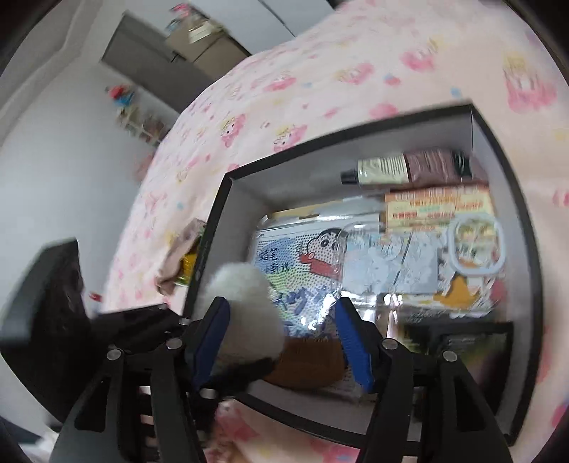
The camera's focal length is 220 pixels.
**Question:** I need to know which is nearer the camera, the spot at pixel (251, 234) or the spot at pixel (121, 315).
**Answer:** The spot at pixel (121, 315).

**Question:** The spot at pixel (223, 209) is it farther from camera than the spot at pixel (397, 241)?
**Answer:** Yes.

**Question:** What's the range from the camera to the spot at pixel (452, 174) (centimetres)?
**Answer:** 14.3 centimeters.

**Question:** Is the spot at pixel (158, 188) in front of the spot at pixel (275, 328), as seen from the camera?
**Answer:** No.

**Question:** How far off is the spot at pixel (397, 241) from the spot at pixel (452, 174) (centimetres)?
**Answer:** 8.3 centimeters.

**Question:** The spot at pixel (121, 315) and the spot at pixel (158, 188): distance (centimetres)?
**Answer:** 79.2 centimeters.

